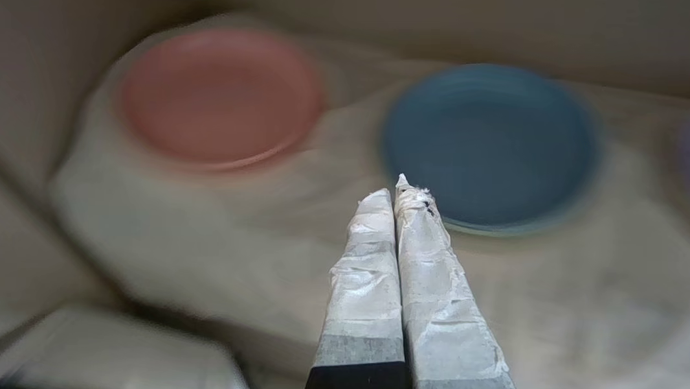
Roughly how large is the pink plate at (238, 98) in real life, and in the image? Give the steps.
Real size ≈ 19.3 cm
Endpoints: (119, 103), (325, 96)
Size in the image = √((325 - 119)² + (103 - 96)²) = 206 px
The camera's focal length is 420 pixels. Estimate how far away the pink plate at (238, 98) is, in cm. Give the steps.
Distance from the camera = focal length × real size / size in the image = 420 × 19.3 / 206 = 39.3 cm
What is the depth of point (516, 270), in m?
0.32
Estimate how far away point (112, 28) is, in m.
0.41
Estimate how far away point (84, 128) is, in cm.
38.3
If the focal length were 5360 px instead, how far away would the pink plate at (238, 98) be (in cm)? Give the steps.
Distance from the camera = focal length × real size / size in the image = 5360 × 19.3 / 206 = 502.2 cm
